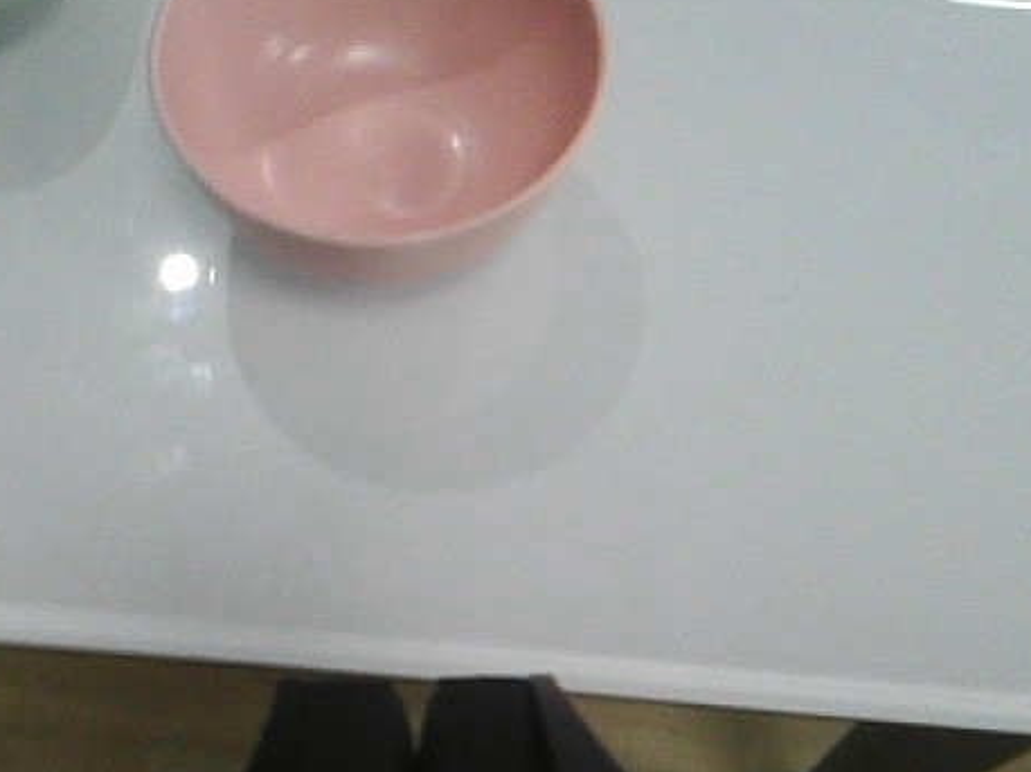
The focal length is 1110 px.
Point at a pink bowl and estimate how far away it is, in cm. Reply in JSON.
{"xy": [381, 104], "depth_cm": 36.9}
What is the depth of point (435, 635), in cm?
31.9
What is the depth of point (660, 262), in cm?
36.9
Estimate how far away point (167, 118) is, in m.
0.32
